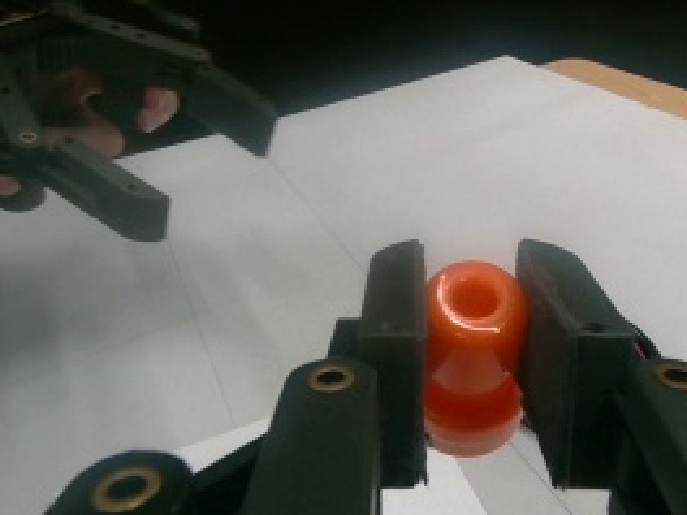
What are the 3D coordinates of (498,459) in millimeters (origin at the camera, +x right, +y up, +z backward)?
(59, -77, -210)

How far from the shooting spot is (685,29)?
1.26 metres

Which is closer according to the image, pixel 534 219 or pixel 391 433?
pixel 391 433

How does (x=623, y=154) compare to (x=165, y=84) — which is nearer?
(x=165, y=84)

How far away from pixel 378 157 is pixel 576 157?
0.487 ft

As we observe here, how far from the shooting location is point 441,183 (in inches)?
15.34

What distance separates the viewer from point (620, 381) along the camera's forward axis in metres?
0.07

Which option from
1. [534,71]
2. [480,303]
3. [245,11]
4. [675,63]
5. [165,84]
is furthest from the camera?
[675,63]

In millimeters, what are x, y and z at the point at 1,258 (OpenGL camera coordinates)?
(-218, -1, -396)

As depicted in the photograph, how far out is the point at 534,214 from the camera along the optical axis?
13.42 inches

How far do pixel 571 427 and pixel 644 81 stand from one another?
0.57 m

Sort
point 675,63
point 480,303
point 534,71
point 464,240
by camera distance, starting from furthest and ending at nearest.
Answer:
1. point 675,63
2. point 534,71
3. point 464,240
4. point 480,303

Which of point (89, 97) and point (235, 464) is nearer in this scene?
point (235, 464)

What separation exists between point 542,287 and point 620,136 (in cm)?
38.1

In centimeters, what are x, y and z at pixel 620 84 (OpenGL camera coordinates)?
(27.7, 17.4, -53.3)

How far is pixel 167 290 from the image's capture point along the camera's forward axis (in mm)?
340

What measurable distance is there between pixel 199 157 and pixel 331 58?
303 mm

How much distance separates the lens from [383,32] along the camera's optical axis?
2.491 feet

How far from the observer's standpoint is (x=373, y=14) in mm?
746

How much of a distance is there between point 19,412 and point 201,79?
0.568ft

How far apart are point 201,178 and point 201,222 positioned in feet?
0.22

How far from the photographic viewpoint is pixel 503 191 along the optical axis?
370 mm

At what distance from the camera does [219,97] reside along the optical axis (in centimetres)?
24.3
